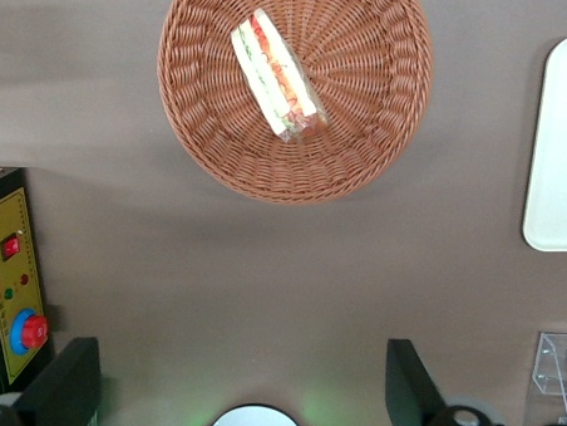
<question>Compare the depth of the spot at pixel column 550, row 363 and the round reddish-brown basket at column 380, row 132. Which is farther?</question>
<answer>the spot at pixel column 550, row 363</answer>
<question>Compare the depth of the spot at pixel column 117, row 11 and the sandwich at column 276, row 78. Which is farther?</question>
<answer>the spot at pixel column 117, row 11</answer>
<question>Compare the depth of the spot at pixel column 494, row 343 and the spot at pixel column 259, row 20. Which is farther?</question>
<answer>the spot at pixel column 494, row 343</answer>
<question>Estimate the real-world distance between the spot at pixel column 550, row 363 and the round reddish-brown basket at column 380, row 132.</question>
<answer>16.6 in</answer>
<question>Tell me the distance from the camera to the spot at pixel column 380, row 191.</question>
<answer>24.2 in</answer>
